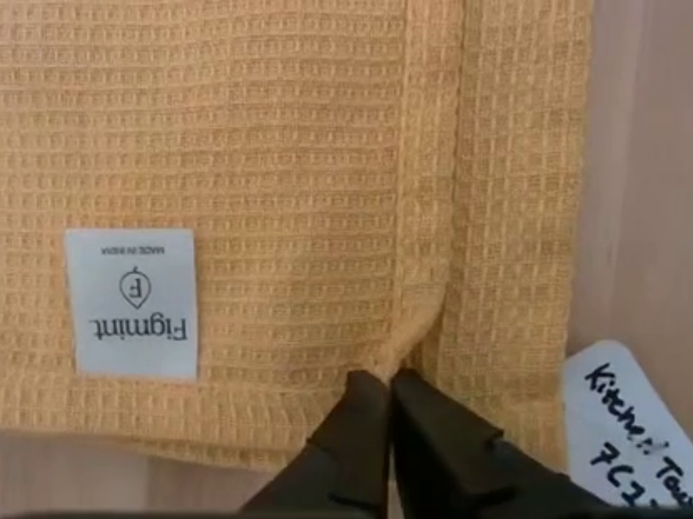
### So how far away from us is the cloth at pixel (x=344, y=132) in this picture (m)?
0.113 m

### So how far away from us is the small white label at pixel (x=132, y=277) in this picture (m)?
0.118 m

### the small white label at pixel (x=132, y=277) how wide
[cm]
2.8 cm

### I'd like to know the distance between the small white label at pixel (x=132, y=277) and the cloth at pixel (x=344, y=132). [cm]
5.5 cm

